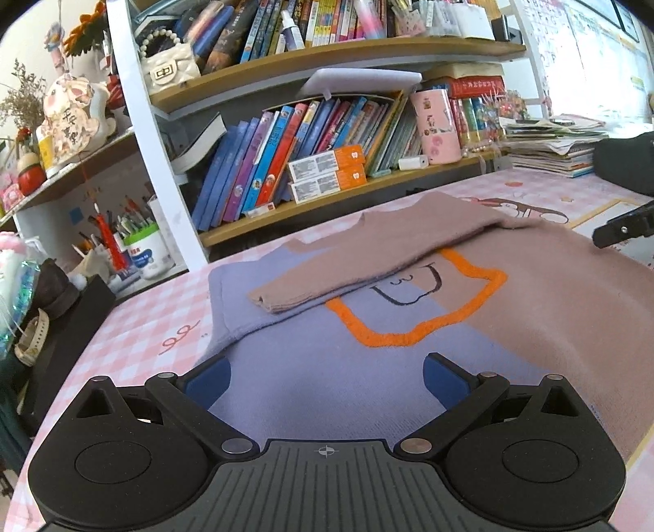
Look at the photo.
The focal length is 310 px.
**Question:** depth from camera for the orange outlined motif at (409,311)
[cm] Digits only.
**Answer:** 22.6

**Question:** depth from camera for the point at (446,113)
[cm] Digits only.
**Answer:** 52.2

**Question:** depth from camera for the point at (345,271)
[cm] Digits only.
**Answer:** 29.3

